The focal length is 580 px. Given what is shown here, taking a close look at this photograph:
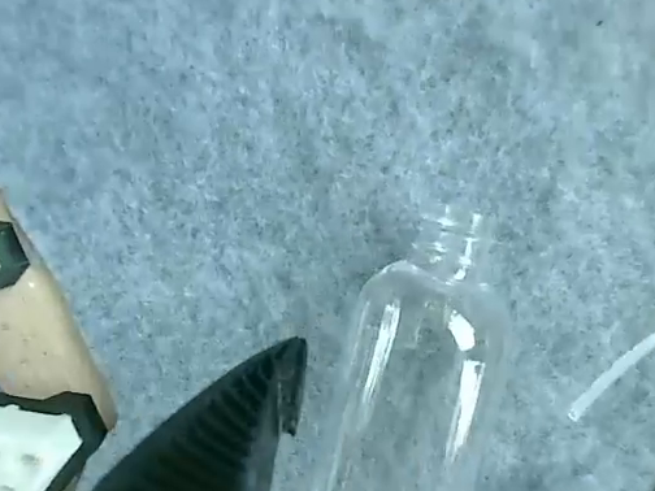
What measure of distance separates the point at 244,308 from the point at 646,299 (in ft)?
0.375

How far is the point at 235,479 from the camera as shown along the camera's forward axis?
0.293 feet

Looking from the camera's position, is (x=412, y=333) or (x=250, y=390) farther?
(x=412, y=333)

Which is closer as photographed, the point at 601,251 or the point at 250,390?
the point at 250,390

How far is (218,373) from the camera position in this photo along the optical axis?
0.171 metres

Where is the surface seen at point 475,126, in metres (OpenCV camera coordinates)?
(0.041, -0.033, 0.159)

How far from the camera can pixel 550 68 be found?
0.514 ft

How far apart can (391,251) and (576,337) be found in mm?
59

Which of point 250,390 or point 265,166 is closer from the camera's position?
point 250,390

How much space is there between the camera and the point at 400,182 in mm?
162

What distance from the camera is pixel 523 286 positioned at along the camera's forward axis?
16.4 centimetres

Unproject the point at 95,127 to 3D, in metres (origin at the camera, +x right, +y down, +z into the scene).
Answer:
(-0.063, -0.032, 0.163)

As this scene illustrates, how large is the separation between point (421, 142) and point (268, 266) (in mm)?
55

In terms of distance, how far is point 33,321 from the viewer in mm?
169

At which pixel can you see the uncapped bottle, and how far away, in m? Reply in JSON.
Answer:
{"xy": [413, 416], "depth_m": 0.170}

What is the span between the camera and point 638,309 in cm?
16.4

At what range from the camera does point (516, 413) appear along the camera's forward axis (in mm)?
169

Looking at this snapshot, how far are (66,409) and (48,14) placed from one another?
108 mm
